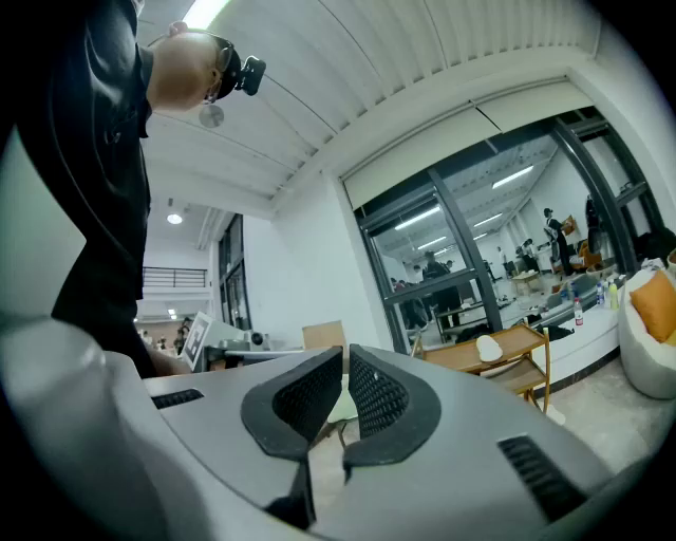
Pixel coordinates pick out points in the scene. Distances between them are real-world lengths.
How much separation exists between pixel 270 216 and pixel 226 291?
3692 millimetres

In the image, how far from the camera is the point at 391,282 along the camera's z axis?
1560mm

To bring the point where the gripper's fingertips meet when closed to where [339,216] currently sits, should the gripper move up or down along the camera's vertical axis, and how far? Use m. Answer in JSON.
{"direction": "up", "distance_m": 0.574}

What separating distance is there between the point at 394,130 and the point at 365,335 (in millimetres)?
1965

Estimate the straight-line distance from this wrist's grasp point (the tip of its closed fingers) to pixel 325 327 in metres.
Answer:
1.536

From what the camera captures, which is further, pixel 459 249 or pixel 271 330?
pixel 271 330

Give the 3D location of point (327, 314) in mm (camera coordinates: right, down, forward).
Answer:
(-165, 448, 1543)

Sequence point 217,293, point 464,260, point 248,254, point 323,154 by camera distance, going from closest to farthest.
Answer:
point 464,260, point 323,154, point 248,254, point 217,293

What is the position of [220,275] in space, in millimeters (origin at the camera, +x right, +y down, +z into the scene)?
(-4587, 221, 5012)

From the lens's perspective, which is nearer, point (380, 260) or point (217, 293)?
point (380, 260)

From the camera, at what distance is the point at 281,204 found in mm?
2091

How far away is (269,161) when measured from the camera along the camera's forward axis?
1.574 m

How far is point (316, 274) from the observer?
1.660m

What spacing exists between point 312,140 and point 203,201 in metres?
1.451

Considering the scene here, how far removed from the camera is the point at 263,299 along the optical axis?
2.325m

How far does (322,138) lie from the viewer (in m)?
1.510

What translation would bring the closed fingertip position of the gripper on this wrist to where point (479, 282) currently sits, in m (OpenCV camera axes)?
(1.081, 0.054, 0.948)

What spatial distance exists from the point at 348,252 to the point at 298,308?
922 mm

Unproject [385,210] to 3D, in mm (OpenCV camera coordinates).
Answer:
(400, -580, 1505)

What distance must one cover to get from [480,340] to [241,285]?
440.8 centimetres

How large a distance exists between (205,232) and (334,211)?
6120 millimetres

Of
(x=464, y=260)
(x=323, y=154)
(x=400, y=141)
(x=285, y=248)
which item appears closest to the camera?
(x=464, y=260)

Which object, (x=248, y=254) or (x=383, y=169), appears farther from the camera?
(x=248, y=254)

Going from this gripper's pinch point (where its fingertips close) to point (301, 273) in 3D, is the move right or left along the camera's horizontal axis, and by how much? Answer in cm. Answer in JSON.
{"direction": "left", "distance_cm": 48.9}

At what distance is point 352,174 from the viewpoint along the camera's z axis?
1702 mm

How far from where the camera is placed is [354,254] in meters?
1.402

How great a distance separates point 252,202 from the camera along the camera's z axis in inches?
75.98
